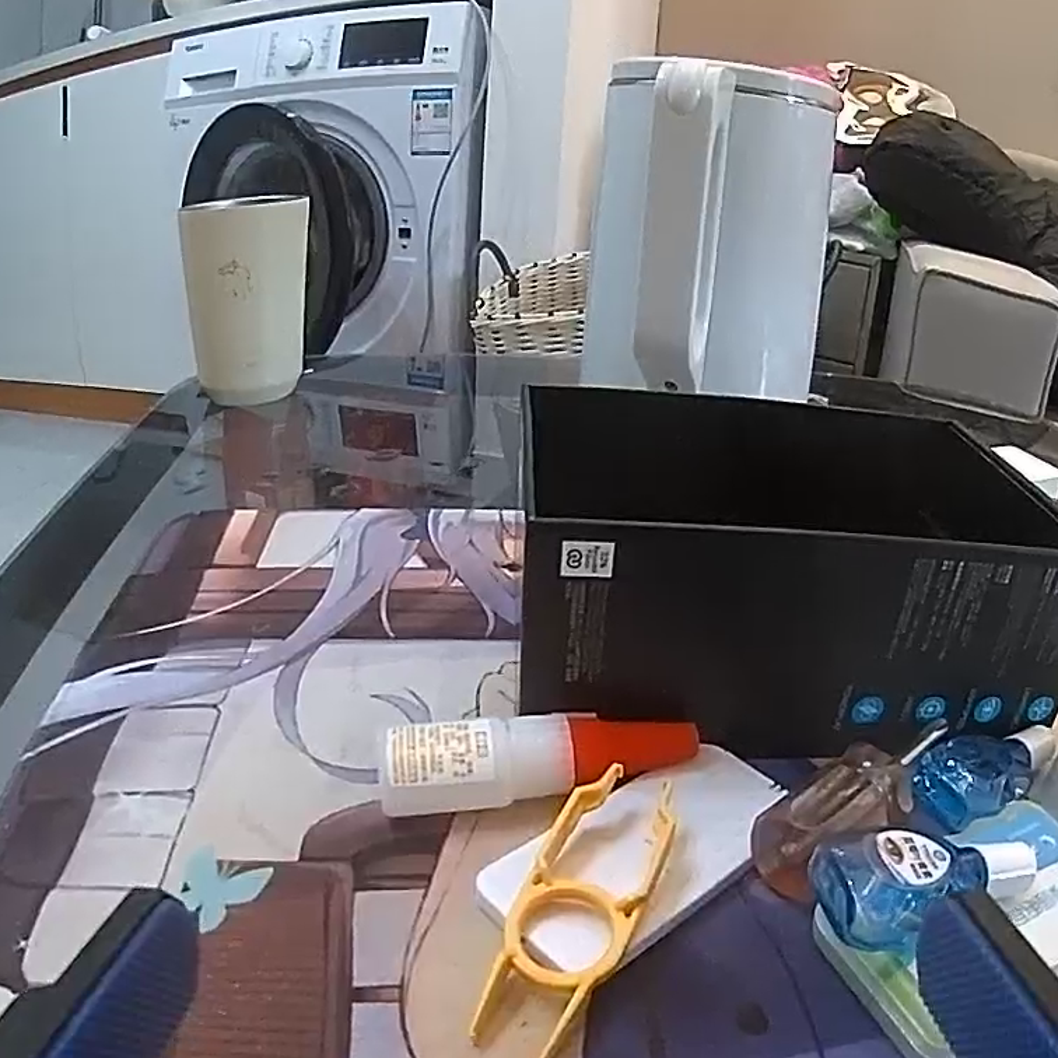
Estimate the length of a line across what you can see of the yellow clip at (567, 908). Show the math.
Physical size ≈ 2.7 cm
Endpoints: (520, 887), (632, 939)
Apparent size = √((632 − 520)² + (939 − 887)²) = 123 px
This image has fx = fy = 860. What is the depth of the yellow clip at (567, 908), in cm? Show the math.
Distance from the camera = focal length × physical size ÷ apparent size = 860 × 2.7 ÷ 123 = 18.9 cm
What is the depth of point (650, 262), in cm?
37.9
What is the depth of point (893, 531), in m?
0.333
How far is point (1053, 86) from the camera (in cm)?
117.7
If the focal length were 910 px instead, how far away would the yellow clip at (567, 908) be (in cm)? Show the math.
Distance from the camera = focal length × physical size ÷ apparent size = 910 × 2.7 ÷ 123 = 20.0 cm
